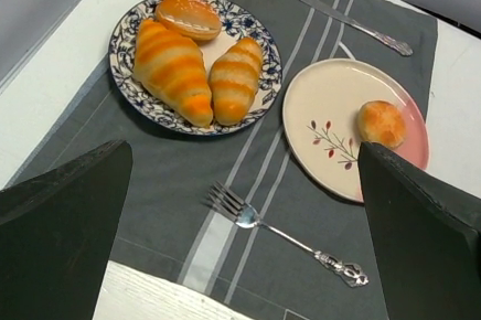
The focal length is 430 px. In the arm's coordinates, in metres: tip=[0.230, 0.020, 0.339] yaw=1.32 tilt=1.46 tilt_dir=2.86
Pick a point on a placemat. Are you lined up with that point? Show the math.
Placemat: pixel (172, 237)
Going straight down, the gripper lands at: (148, 295)
Error right in the image ≈ 0.016 m
Error up in the image ≈ 0.056 m
Image right, in the arm's axes = (cos(yaw), sin(yaw)) = (cos(1.32), sin(1.32)) = (0.248, 0.969)
Image up, in the arm's axes = (-sin(yaw), cos(yaw)) = (-0.969, 0.248)
Move = error right × image right + error up × image up = 0.016 × (0.248, 0.969) + 0.056 × (-0.969, 0.248) = (-0.050, 0.029) m
Goal = tip + move = (0.230, 0.020) + (-0.050, 0.029) = (0.180, 0.049) m
Length of the move = √((-0.050)² + 0.029²) = 0.058 m
Lined up (within 0.02 m)? 0.058 ≥ 0.02, so no
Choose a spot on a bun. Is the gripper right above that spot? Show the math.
Bun: pixel (381, 121)
Going straight down, the gripper lands at: (148, 295)
Error right in the image ≈ 0.250 m
Error up in the image ≈ 0.206 m
Image right, in the arm's axes = (cos(yaw), sin(yaw)) = (cos(1.32), sin(1.32)) = (0.248, 0.969)
Image up, in the arm's axes = (-sin(yaw), cos(yaw)) = (-0.969, 0.248)
Move = error right × image right + error up × image up = 0.250 × (0.248, 0.969) + 0.206 × (-0.969, 0.248) = (-0.138, 0.293) m
Goal = tip + move = (0.230, 0.020) + (-0.138, 0.293) = (0.092, 0.313) m
Length of the move = √((-0.138)² + 0.293²) = 0.324 m
Lined up (within 0.02 m)? 0.324 ≥ 0.02, so no
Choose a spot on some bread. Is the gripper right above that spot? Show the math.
Bread: pixel (170, 68)
Going straight down, the gripper lands at: (148, 295)
Error right in the image ≈ -0.014 m (measured parallel to the ground, though from here the point appears right of the landing spot)
Error up in the image ≈ 0.225 m
Image right, in the arm's axes = (cos(yaw), sin(yaw)) = (cos(1.32), sin(1.32)) = (0.248, 0.969)
Image up, in the arm's axes = (-sin(yaw), cos(yaw)) = (-0.969, 0.248)
Move = error right × image right + error up × image up = -0.014 × (0.248, 0.969) + 0.225 × (-0.969, 0.248) = (-0.221, 0.042) m
Goal = tip + move = (0.230, 0.020) + (-0.221, 0.042) = (0.009, 0.062) m
Length of the move = √((-0.221)² + 0.042²) = 0.225 m
Lined up (within 0.02 m)? 0.225 ≥ 0.02, so no
